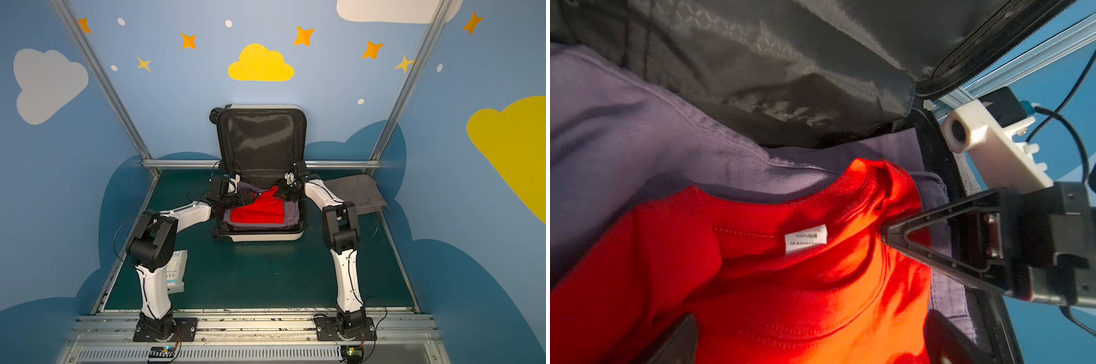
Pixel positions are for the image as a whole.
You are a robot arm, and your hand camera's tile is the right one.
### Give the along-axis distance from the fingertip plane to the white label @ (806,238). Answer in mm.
53

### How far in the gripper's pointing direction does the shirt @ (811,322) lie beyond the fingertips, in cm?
1.5

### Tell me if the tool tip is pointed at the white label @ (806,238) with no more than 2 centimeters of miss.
Yes.

